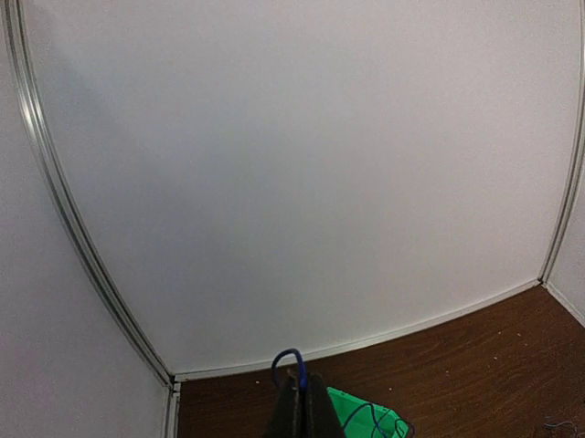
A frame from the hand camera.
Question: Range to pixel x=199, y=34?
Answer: 38.7 cm

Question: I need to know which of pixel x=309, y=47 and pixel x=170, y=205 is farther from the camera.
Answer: Pixel x=170, y=205

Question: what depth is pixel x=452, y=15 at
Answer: 41.8 cm

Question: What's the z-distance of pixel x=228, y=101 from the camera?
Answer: 44.7 cm

